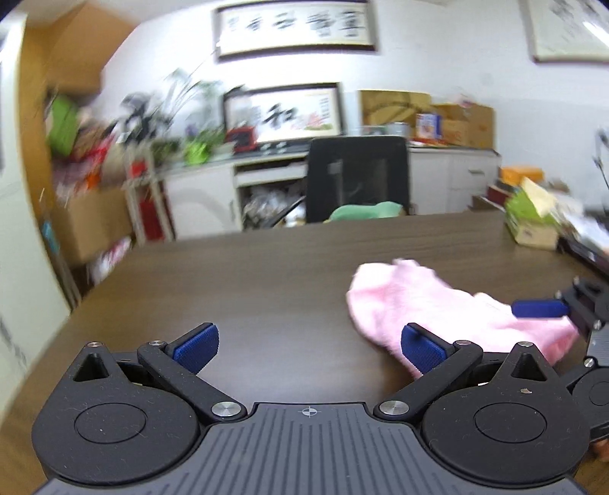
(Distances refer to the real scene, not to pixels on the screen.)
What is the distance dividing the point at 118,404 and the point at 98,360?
0.03 metres

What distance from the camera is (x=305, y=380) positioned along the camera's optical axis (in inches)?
9.23

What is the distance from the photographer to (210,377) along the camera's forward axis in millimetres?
239

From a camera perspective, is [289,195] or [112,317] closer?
[112,317]

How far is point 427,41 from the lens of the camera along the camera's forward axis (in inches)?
61.68

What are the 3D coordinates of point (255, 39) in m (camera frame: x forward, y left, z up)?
(1.521, 0.389, 1.530)

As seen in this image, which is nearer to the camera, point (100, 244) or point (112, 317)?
point (112, 317)

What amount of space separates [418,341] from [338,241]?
1.196 feet

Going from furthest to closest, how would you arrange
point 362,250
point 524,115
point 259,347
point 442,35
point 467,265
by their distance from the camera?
1. point 442,35
2. point 524,115
3. point 362,250
4. point 467,265
5. point 259,347

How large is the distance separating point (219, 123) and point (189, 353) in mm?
2002

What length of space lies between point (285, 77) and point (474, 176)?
4.656ft

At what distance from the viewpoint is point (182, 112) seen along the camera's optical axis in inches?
63.15

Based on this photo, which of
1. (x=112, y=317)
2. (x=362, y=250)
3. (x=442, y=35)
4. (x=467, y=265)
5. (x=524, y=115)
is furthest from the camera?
(x=442, y=35)

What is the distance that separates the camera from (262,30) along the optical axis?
4.893 ft

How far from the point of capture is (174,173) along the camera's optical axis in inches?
53.38

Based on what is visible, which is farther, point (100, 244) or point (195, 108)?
point (195, 108)

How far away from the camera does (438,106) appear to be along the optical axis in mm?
1613

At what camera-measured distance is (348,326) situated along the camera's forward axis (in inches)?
11.63

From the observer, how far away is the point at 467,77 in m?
1.53

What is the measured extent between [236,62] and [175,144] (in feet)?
2.45

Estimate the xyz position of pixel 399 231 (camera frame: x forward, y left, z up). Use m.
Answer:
(0.516, -0.167, 0.052)

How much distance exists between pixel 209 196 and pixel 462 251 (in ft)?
4.39

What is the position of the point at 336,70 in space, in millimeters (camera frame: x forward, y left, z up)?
(1678, -179, 1328)
